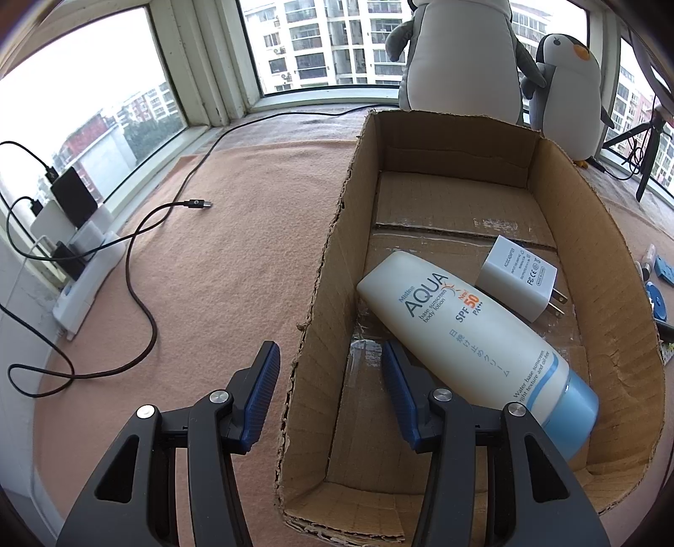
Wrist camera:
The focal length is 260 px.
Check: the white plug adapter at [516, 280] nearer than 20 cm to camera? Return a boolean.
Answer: True
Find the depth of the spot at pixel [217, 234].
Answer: Around 20.9 cm.
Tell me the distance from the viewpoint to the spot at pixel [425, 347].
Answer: It's roughly 10.7 cm from the lens.
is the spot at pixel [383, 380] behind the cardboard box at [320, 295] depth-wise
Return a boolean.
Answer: True
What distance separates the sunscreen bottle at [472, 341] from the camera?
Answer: That's 9.6 cm.
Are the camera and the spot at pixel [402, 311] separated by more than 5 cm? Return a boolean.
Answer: True
